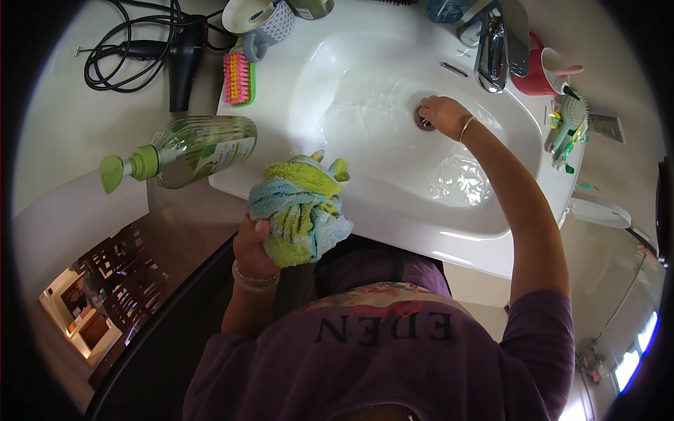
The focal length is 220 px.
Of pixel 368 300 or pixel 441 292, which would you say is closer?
pixel 368 300

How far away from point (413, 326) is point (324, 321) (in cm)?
8.7

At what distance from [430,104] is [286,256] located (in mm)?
358

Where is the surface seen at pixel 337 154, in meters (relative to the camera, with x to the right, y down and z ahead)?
(-0.011, -0.119, 0.444)

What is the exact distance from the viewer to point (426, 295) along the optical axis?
0.212m

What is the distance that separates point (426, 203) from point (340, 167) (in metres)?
0.229

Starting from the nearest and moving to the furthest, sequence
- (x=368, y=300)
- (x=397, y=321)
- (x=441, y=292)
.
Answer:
(x=397, y=321) < (x=368, y=300) < (x=441, y=292)

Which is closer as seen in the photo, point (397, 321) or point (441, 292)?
point (397, 321)

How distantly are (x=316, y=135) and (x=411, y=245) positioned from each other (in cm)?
28.3

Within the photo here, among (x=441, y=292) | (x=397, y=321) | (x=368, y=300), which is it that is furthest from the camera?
(x=441, y=292)

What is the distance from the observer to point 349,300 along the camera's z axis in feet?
0.740

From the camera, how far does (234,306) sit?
0.904ft

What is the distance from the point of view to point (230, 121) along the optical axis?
0.291 meters

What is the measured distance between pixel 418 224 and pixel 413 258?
0.074 metres

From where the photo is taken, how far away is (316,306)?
0.222 metres

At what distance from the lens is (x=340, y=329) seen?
181 mm

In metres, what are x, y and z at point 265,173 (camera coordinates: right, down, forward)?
(-0.069, -0.034, 0.184)

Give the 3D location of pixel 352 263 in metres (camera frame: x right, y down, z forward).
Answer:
(0.019, 0.098, 0.393)

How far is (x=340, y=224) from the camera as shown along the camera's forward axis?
27.0 cm

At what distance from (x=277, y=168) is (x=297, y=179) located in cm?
2.1

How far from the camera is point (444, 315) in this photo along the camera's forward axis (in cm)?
17.4

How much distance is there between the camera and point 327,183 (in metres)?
0.227
